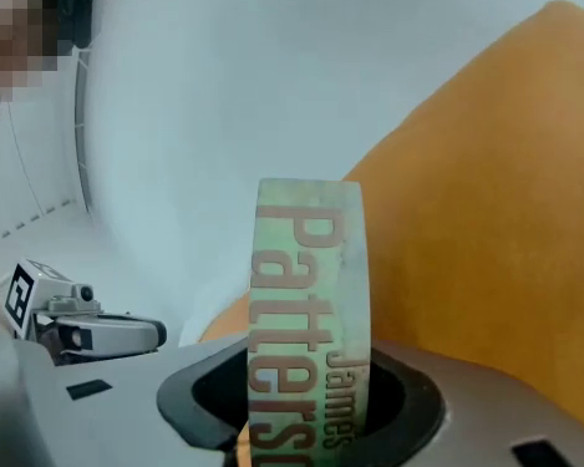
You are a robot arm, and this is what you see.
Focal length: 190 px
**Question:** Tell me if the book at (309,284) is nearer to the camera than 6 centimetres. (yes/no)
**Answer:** No

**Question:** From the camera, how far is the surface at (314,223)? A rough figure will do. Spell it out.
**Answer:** Eight centimetres

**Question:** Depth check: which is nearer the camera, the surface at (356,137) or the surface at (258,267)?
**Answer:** The surface at (258,267)

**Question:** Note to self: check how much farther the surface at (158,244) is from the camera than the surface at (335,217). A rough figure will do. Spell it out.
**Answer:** Seventy-three centimetres

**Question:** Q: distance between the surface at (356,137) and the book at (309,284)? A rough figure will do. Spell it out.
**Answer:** Thirty centimetres

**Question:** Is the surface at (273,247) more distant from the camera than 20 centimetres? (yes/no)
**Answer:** No

